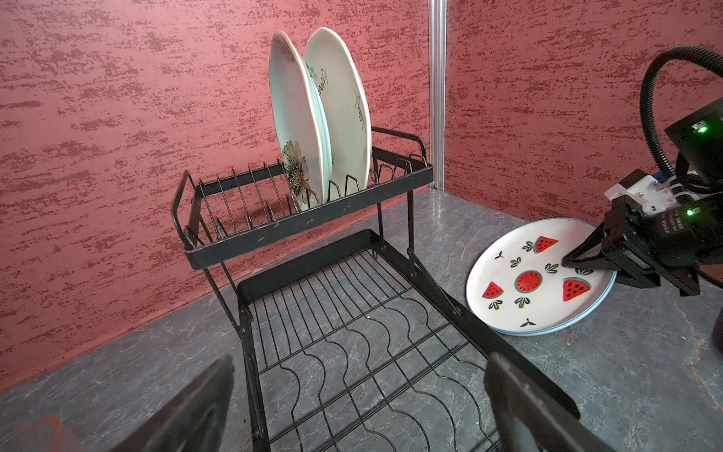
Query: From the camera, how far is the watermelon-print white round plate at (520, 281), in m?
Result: 0.396
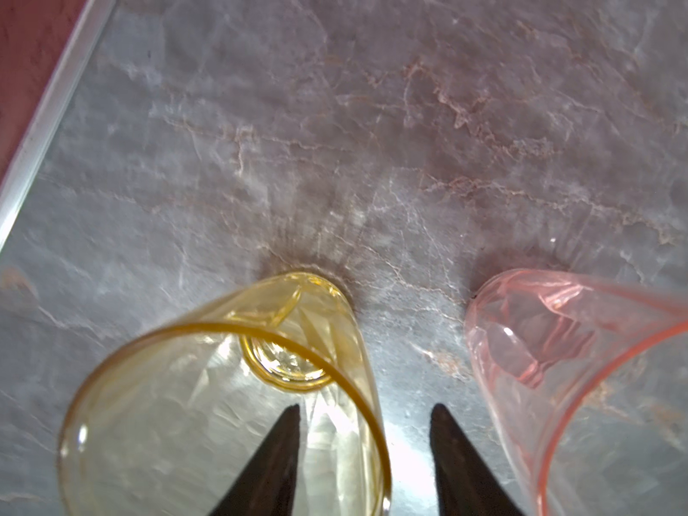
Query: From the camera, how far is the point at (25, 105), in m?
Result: 0.157
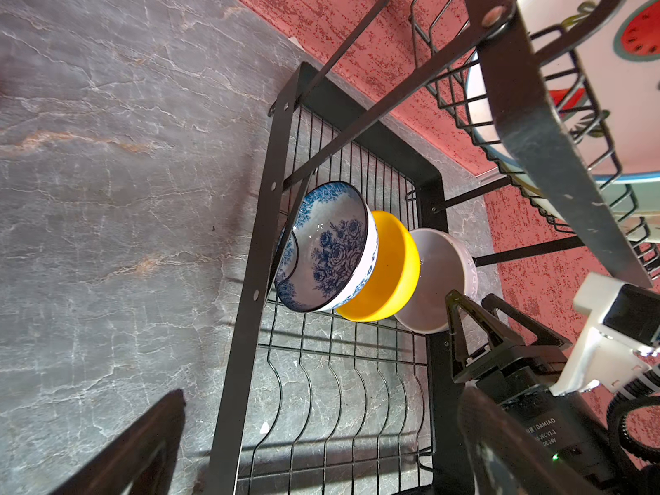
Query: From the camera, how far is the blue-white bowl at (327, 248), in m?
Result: 0.302
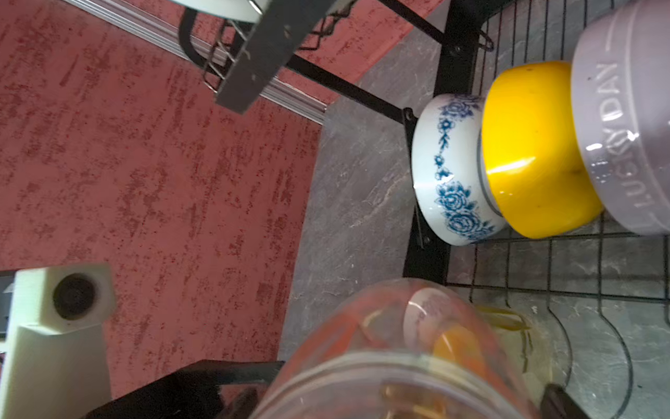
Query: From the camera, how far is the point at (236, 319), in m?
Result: 0.726
